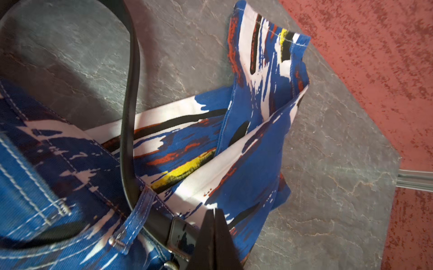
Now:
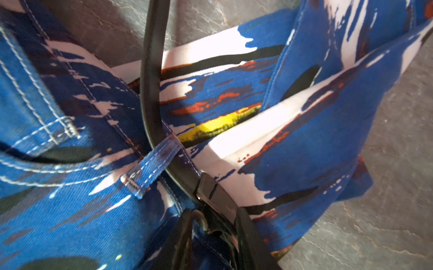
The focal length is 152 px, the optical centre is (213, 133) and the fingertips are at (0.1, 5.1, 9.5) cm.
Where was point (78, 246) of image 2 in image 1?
out of view
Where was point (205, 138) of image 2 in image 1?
[176, 181]
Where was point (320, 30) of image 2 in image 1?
[246, 100]
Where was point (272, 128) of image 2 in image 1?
[225, 166]
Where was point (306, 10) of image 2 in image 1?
[236, 89]
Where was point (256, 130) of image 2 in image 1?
[214, 169]
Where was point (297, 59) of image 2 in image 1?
[235, 118]
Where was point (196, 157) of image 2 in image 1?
[170, 198]
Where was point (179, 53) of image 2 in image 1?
[150, 115]
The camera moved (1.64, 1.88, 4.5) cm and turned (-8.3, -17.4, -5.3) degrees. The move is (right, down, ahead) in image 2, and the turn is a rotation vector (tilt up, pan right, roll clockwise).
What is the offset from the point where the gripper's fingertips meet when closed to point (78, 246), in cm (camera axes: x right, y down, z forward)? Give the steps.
In image 1: out of view, so can't triangulate
Depth by eye ≈ 8.4 cm
Right of the camera ≈ -7.5 cm
Down from the camera ≈ 5.9 cm
Offset = (right, down, depth) - fingertips = (-7.5, 5.9, 8.4) - (0.1, 5.1, 9.5) = (-7.6, 0.8, -1.1) cm
Between the fingers? no
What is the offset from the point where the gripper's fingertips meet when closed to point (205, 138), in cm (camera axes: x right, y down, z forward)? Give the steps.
In image 1: (176, 181)
Lens distortion: small, but non-square pixels can throw off triangulation
Depth by eye ≈ 14.3 cm
Right of the camera = (x - centre x) × depth / focal length = (205 - 213) × 14.3 / 152 = -0.8 cm
Down from the camera = (y - centre y) × depth / focal length = (138 - 133) × 14.3 / 152 = 0.5 cm
Offset = (right, down, depth) - fingertips = (-0.8, 0.5, 14.3) - (0.1, 5.1, 9.5) = (-0.9, -4.6, 4.8) cm
Between the fingers? no
